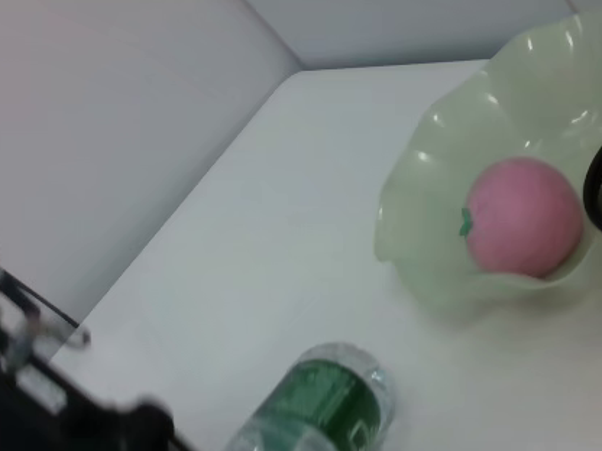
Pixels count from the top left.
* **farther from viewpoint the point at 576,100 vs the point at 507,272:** point at 576,100
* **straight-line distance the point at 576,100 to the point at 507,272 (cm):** 15
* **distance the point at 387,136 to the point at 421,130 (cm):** 15
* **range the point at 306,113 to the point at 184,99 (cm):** 14
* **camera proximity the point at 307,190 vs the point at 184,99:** point at 307,190
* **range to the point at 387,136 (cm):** 71
